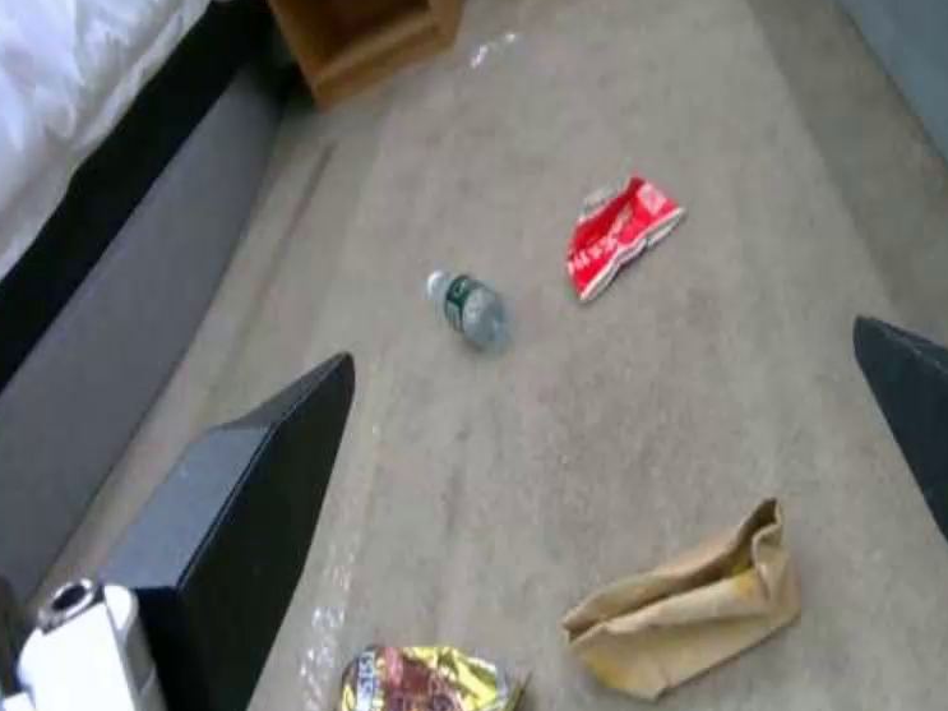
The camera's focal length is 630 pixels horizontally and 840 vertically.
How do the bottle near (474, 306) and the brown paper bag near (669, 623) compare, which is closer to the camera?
The brown paper bag
